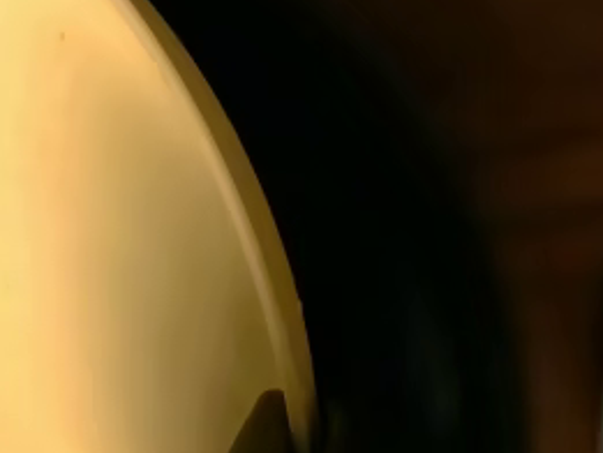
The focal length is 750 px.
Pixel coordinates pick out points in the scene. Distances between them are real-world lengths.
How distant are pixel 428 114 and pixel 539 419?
102mm

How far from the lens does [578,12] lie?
250 millimetres

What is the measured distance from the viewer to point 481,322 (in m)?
0.236

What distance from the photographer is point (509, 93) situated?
0.809 feet

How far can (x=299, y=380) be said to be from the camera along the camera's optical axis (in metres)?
0.092

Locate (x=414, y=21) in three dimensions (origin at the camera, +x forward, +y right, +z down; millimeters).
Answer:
(248, 38, -69)

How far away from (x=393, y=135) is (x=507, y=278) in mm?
58

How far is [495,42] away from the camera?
0.248 m

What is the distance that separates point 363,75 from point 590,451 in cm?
13.8

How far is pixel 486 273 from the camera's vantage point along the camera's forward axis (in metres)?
0.238

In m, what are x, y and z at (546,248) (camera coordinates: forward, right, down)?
(0.242, 0.078, 0.007)

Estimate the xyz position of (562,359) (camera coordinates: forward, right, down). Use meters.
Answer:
(0.238, 0.082, 0.041)

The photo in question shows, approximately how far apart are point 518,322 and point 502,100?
0.237 feet

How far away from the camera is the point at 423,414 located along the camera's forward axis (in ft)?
0.764

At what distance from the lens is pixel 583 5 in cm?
25.0

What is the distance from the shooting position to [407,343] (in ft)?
0.770
